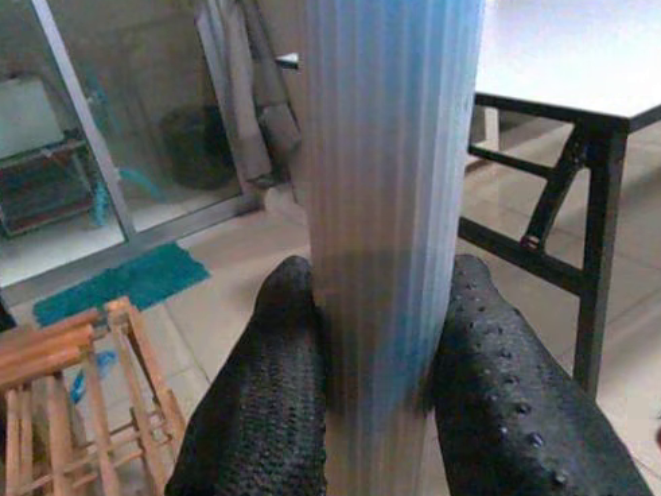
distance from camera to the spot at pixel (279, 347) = 80 millimeters
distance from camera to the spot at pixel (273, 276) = 110 millimeters
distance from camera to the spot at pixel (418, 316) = 72 millimeters
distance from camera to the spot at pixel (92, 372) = 685 millimeters
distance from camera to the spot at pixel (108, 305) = 804 millimeters
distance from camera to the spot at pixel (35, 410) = 664 millimeters
